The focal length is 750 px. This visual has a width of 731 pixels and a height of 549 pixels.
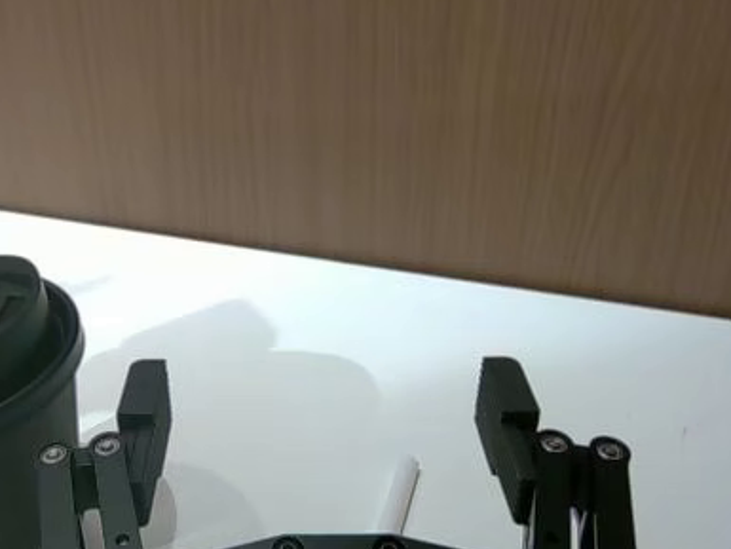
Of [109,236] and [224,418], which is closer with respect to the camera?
[224,418]

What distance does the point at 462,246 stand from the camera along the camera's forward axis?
1.438 feet

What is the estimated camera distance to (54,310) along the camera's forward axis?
0.236m

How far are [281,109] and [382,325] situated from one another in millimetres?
134

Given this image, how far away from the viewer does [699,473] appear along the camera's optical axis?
334 millimetres

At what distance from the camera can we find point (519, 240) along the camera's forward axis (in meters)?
0.428

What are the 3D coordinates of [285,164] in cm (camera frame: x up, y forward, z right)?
(6.5, 43.5, -4.7)

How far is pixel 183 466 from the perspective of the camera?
31.4 cm

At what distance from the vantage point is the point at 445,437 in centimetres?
33.9

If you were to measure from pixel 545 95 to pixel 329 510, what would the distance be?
0.224 meters

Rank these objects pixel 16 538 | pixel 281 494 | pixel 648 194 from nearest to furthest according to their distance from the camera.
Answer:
pixel 16 538
pixel 281 494
pixel 648 194

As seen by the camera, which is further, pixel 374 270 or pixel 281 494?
pixel 374 270

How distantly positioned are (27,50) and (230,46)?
0.138 m

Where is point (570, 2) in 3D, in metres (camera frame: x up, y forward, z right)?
(0.127, 0.353, 0.095)

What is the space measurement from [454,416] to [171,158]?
23.3 centimetres

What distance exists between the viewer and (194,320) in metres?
0.402

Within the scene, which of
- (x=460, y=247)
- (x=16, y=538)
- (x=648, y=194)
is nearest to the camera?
(x=16, y=538)

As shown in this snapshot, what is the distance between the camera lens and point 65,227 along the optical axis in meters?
0.486

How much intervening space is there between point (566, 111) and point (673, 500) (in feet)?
0.603

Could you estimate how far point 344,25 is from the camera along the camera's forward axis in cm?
38.3

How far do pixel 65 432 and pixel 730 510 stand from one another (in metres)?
0.258

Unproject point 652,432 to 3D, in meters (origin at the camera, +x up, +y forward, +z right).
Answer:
(-0.069, 0.352, 0.126)

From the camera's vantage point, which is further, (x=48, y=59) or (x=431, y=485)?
(x=48, y=59)
